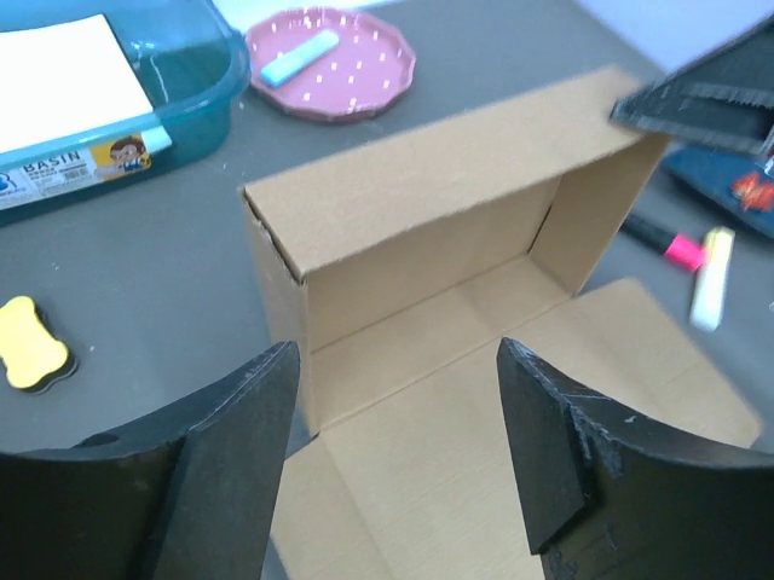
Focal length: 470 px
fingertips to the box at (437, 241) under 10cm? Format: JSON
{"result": false}
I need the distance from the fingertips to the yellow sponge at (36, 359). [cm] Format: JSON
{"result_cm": 30.7}
